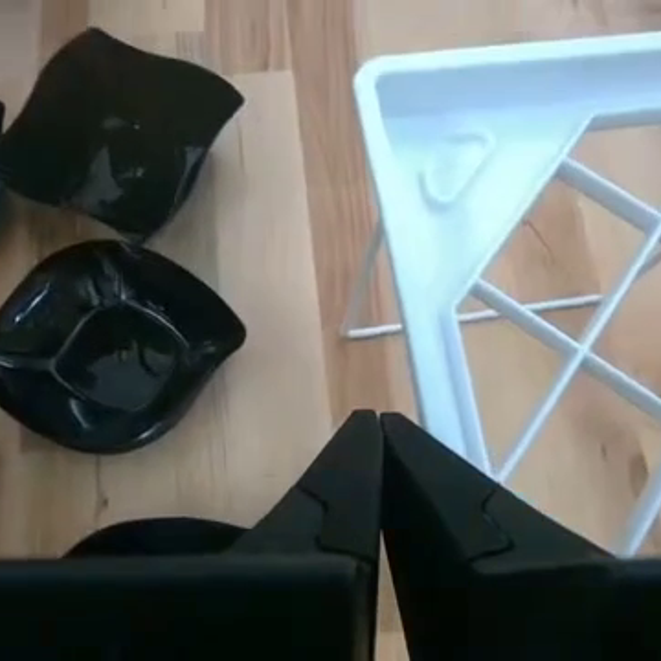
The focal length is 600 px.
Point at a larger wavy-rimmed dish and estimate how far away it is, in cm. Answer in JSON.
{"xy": [103, 346], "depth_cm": 24.1}
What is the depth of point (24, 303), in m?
0.241
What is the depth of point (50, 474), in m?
0.245
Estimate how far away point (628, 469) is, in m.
0.253
